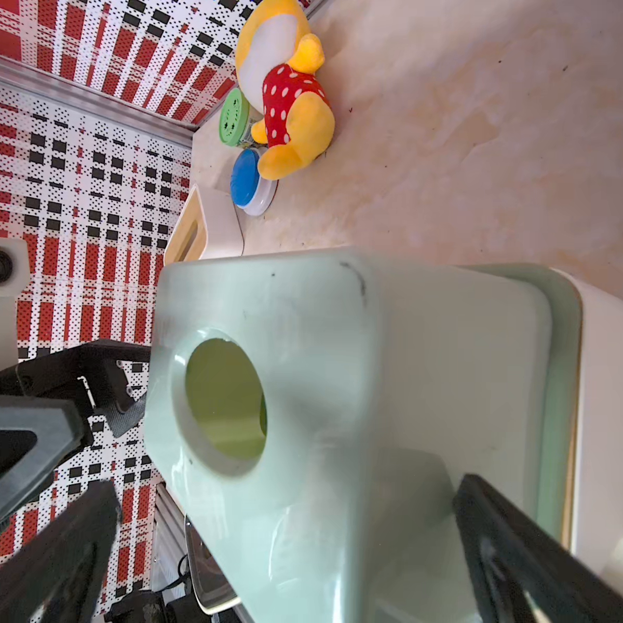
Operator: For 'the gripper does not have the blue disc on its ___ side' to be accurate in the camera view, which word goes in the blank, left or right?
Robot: right
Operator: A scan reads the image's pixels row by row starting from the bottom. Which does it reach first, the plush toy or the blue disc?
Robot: the blue disc
